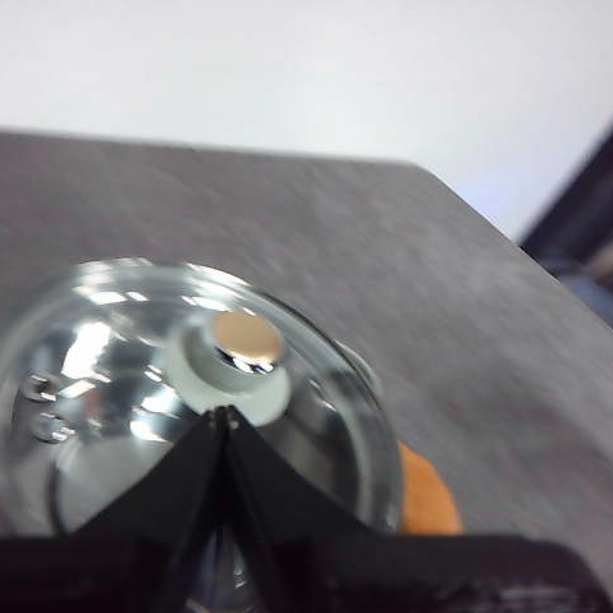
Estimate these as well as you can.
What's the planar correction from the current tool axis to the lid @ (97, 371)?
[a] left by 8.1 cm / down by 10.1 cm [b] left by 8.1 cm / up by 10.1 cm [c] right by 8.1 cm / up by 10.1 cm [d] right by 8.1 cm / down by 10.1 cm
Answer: a
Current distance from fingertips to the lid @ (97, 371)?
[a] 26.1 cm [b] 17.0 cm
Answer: a
